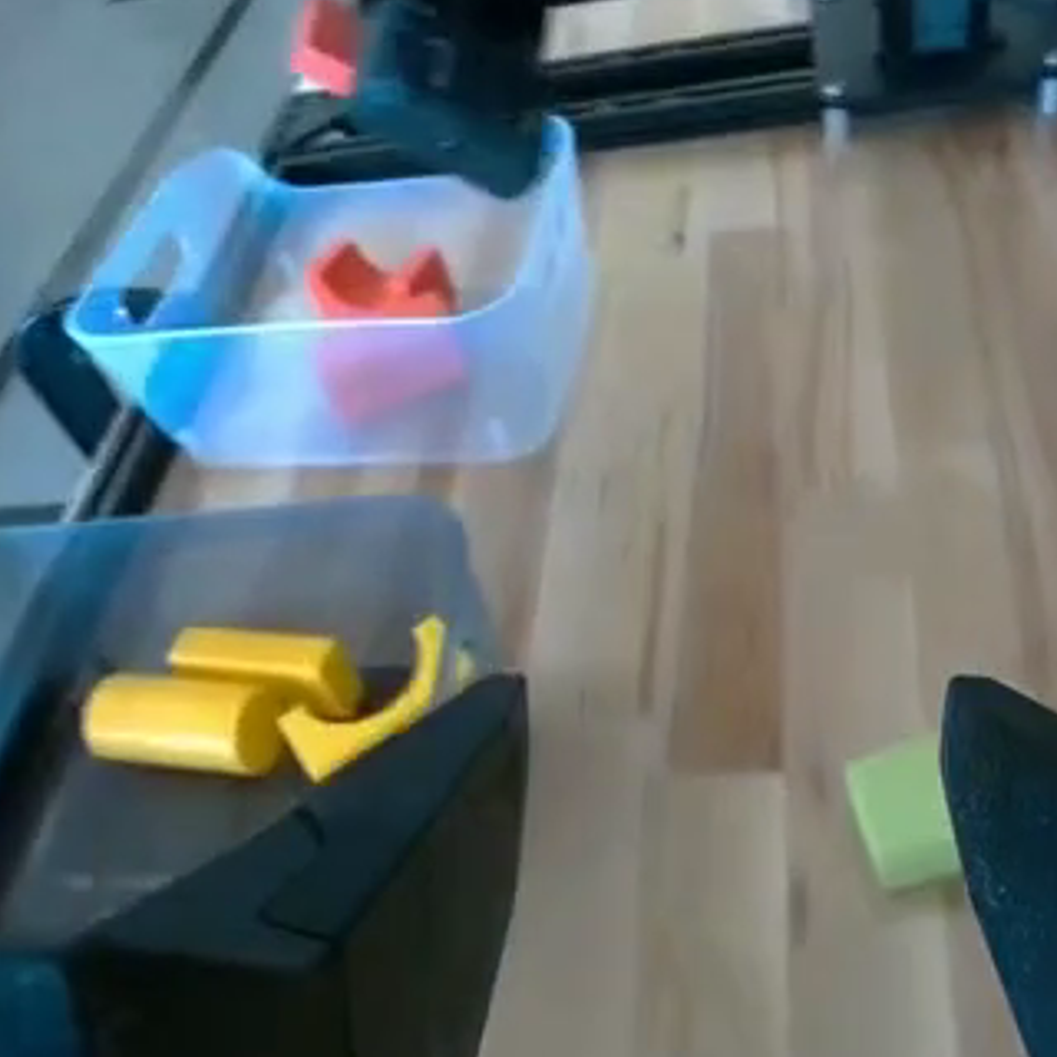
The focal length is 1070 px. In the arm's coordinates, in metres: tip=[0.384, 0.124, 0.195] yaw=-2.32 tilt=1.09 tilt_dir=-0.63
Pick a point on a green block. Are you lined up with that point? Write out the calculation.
Green block: at (903, 817)
Spot straight below the gripper: below the image
Error right in the image ≈ 0.019 m
Error up in the image ≈ 0.079 m
Image right, in the arm's axes = (cos(yaw), sin(yaw)) = (cos(-2.32), sin(-2.32)) = (-0.681, -0.732)
Image up, in the arm's axes = (-sin(yaw), cos(yaw)) = (0.732, -0.681)
Move = error right × image right + error up × image up = 0.019 × (-0.681, -0.732) + 0.079 × (0.732, -0.681) = (0.045, -0.068) m
Goal = tip + move = (0.384, 0.124) + (0.045, -0.068) = (0.429, 0.056) m
Length of the move = √(0.045² + (-0.068)²) = 0.082 m
Lined up (within 0.02 m)? 0.082 ≥ 0.02, so no
